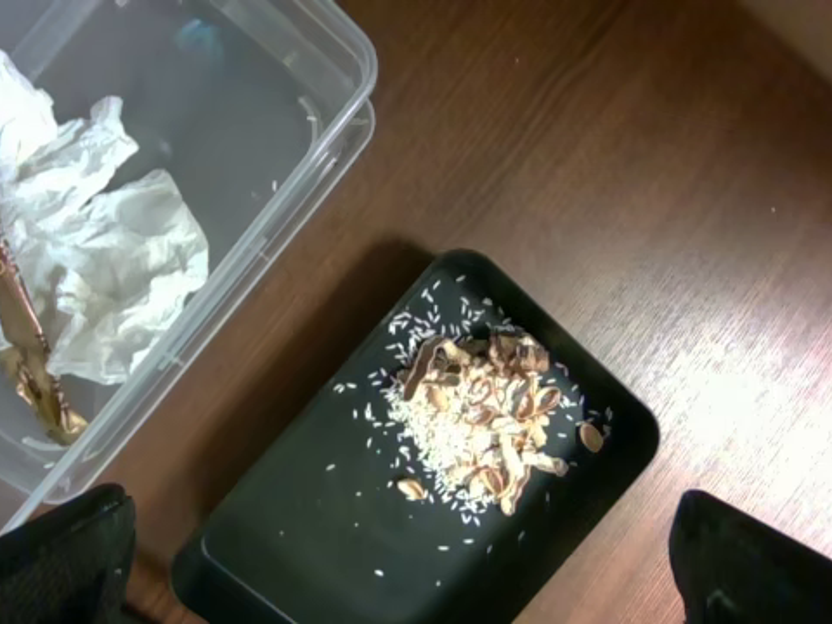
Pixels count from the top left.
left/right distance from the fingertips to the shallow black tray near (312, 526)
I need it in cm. 5.8 cm left
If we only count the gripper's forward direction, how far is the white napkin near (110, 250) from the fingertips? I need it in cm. roughly 23.7 cm
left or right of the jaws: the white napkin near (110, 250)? left
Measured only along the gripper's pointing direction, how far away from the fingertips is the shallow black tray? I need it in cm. roughly 20.5 cm
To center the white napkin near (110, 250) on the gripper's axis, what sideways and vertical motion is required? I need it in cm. 16.9 cm left / 3.2 cm down
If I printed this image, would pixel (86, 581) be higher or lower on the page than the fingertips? lower
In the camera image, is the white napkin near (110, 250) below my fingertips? no
